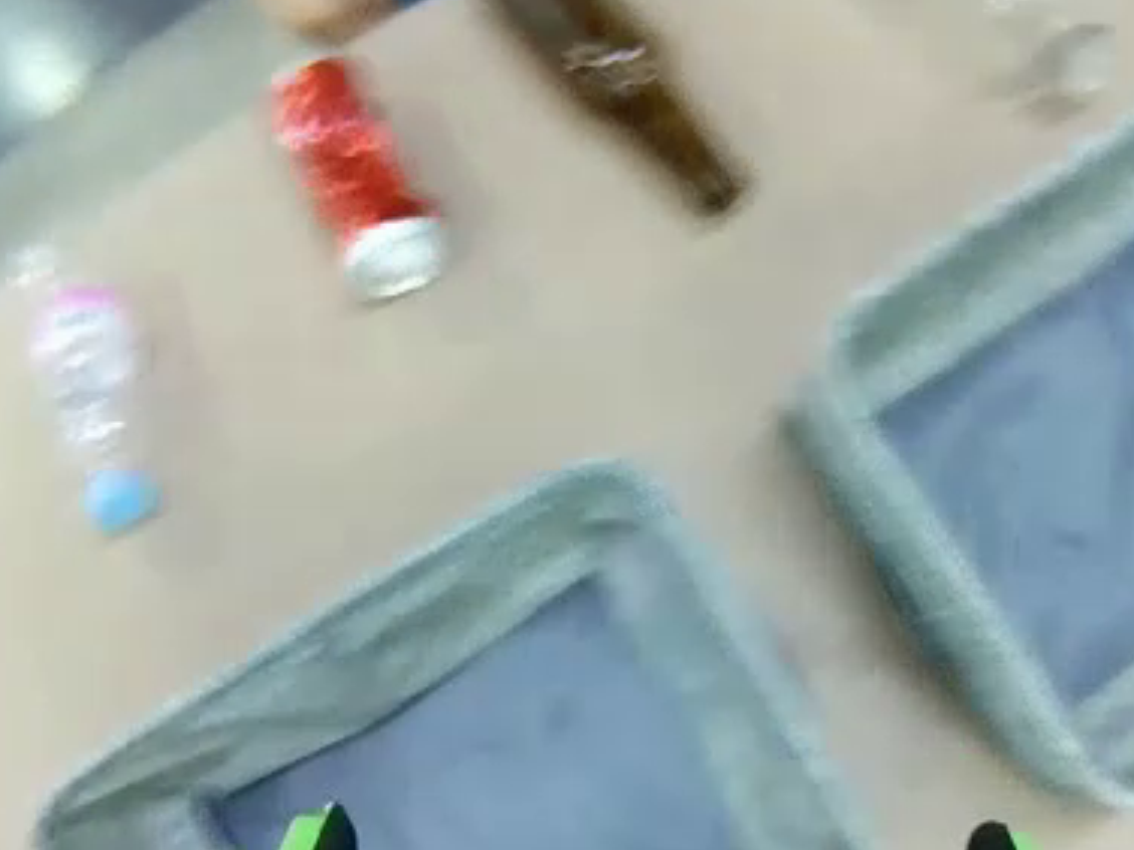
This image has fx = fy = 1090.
### Jaw opening for the red can at pixel 351,176 in cm? Tell me briefly.
Something like 4.8 cm.

### Estimate depth: the red can at pixel 351,176. Measure in cm. Answer in a sentence.
I'd say 49.5 cm.

